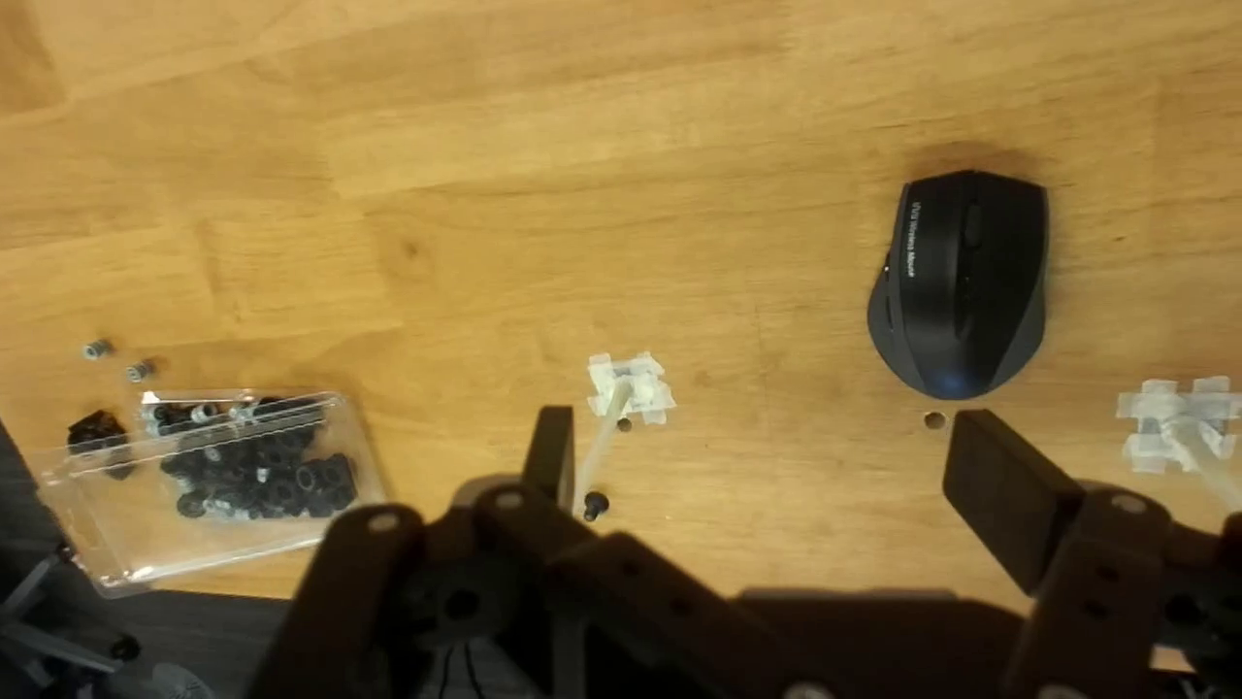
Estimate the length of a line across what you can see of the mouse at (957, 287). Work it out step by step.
True size: about 9.7 cm
Edges: (951, 400), (965, 171)
Size in pixels = sqrt((965 - 951)^2 + (400 - 171)^2) = 229 px
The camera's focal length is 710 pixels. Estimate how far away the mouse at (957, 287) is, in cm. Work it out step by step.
Distance from the camera = focal length * true size / size in pixels = 710 * 9.7 / 229 = 30.1 cm
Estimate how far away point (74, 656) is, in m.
2.102
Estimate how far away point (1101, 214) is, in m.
0.293
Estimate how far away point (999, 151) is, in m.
0.294
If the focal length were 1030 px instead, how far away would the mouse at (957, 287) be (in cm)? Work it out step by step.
Distance from the camera = focal length * true size / size in pixels = 1030 * 9.7 / 229 = 43.6 cm
